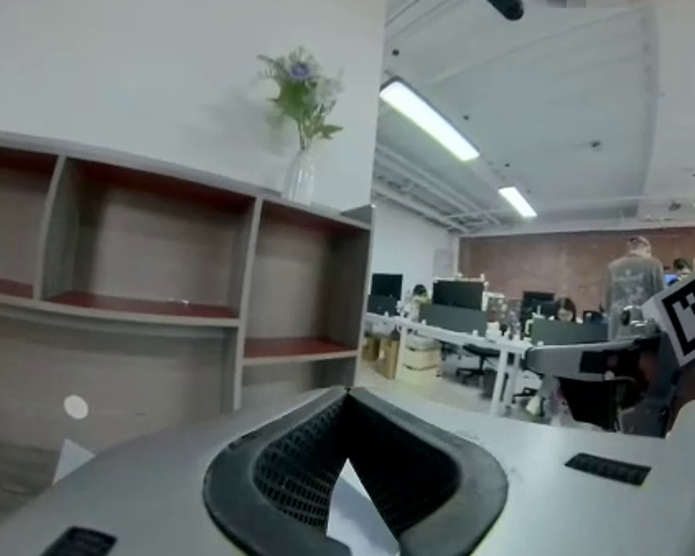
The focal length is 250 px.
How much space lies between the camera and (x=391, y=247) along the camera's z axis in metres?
4.149

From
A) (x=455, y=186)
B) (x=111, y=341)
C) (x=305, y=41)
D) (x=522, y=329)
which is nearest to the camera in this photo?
(x=111, y=341)

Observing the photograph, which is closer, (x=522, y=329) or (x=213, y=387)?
(x=213, y=387)

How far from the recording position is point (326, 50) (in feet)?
1.916

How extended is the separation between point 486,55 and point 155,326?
2.242 m

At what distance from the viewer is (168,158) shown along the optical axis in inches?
15.17

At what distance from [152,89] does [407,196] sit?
4012 mm

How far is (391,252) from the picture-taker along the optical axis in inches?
163.63

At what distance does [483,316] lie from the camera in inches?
86.16

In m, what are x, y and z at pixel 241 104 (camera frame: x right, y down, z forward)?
(-0.236, -0.389, 0.459)

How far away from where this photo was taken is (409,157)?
9.647ft

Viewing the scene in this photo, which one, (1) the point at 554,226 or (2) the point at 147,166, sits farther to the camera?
(1) the point at 554,226

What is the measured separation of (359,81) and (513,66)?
167.3 centimetres

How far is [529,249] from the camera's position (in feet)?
12.789

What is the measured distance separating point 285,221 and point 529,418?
273.3cm

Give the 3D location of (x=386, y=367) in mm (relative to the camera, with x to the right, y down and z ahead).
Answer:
(467, 1083, 2906)

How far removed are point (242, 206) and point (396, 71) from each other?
2.042m

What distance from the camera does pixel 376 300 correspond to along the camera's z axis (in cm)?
322.5

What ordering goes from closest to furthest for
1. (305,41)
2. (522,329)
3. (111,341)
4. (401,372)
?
(111,341), (305,41), (522,329), (401,372)

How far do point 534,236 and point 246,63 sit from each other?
493.6 centimetres

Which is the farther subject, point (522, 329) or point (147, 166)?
point (522, 329)

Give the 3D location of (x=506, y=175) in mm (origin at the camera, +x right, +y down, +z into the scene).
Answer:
(2205, -1402, 2969)

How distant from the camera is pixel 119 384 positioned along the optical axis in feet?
1.134
